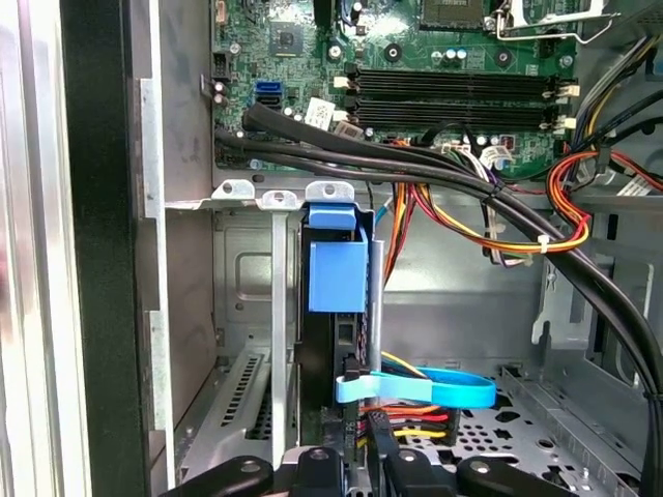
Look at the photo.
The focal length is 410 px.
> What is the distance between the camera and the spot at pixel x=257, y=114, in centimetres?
22 cm.
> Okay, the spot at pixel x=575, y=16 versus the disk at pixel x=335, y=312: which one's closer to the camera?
Pretty sure it's the disk at pixel x=335, y=312.
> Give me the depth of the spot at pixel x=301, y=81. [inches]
It's roughly 11 in from the lens.
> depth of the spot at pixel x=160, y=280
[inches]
Roughly 5 in from the viewpoint.
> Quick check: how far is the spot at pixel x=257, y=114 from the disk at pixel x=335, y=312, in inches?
roughly 5 in
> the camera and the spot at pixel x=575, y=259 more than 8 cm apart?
yes
